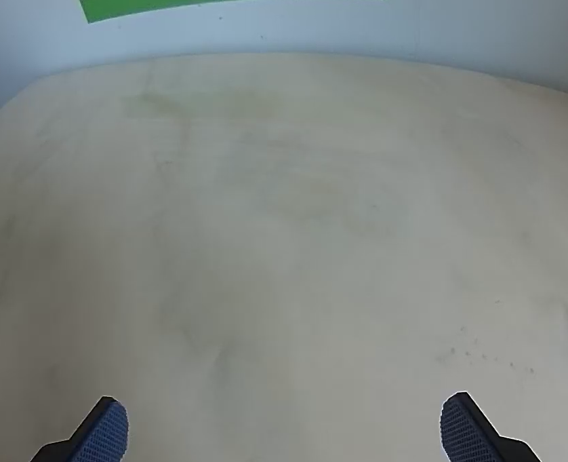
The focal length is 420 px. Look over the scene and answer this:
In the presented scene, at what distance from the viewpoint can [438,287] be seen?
0.245 m

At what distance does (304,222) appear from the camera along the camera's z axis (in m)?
0.300

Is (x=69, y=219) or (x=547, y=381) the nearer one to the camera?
(x=547, y=381)

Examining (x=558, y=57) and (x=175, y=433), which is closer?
(x=175, y=433)

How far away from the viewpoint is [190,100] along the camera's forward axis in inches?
18.33

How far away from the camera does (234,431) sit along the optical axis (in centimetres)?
20.2

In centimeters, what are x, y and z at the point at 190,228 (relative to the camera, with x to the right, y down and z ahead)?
(-7.1, -0.2, 31.4)

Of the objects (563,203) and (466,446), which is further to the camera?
(563,203)

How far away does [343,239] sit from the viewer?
283 mm

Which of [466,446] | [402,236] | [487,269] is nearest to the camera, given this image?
[466,446]

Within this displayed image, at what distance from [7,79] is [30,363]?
33.48 inches

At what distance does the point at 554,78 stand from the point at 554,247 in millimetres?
283

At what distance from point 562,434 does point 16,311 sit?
0.394 m

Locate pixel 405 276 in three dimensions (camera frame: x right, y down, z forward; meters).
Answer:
(0.077, 0.028, 0.255)

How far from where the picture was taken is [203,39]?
568mm

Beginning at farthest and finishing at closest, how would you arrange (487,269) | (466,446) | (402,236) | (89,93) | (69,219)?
1. (89,93)
2. (69,219)
3. (402,236)
4. (487,269)
5. (466,446)

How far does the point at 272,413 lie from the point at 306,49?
18.40 inches

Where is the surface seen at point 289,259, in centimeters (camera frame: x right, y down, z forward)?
(0.4, 1.9, 27.8)

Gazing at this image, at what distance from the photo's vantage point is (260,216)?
31.1 centimetres

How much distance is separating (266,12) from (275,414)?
0.493 meters

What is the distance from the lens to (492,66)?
0.434 meters

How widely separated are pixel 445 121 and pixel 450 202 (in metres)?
0.114

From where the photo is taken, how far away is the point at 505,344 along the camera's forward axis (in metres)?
0.211
